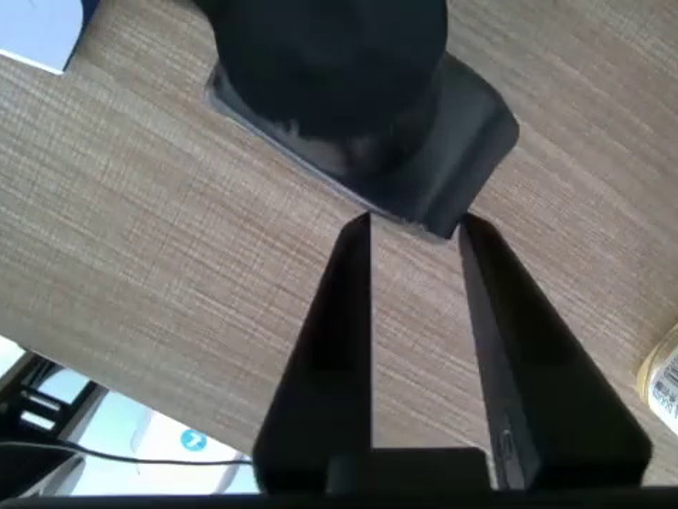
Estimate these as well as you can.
Question: I'm wondering how far the spot at pixel (616,95) is from the white barcode scanner at (30,28). Use centimeters. Answer in JSON.
Answer: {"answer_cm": 22}

Question: I'm wondering how far the spot at pixel (406,275) is from the spot at pixel (547,86). Use centimeters. Answer in JSON.
Answer: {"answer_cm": 10}

Question: I'm wondering how far the spot at pixel (331,395) is from the spot at pixel (579,167). Use centimeters. Answer in JSON.
Answer: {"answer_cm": 17}

